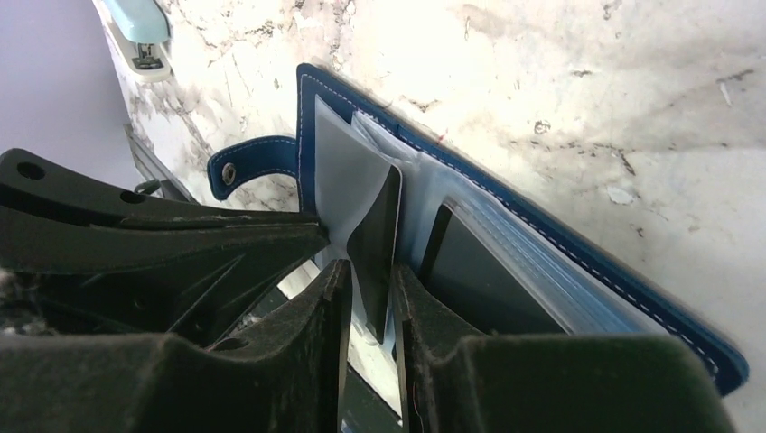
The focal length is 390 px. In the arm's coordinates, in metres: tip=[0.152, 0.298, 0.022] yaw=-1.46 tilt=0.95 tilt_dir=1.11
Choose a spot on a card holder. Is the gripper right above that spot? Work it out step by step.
Card holder: pixel (509, 214)
Spot straight below the gripper: (381, 264)
Error right in the picture ≈ 0.050 m
Error up in the picture ≈ 0.036 m
Picture right, in the arm's axes = (cos(yaw), sin(yaw)) = (cos(-1.46), sin(-1.46)) = (0.111, -0.994)
Picture up, in the arm's axes = (-sin(yaw), cos(yaw)) = (0.994, 0.111)
Move = error right × picture right + error up × picture up = 0.050 × (0.111, -0.994) + 0.036 × (0.994, 0.111) = (0.041, -0.046) m
Target = tip + move = (0.152, 0.298) + (0.041, -0.046) = (0.193, 0.252) m
Distance to move = √(0.041² + (-0.046)²) = 0.062 m
Lined up (within 0.02 m)? 0.062 ≥ 0.02, so no
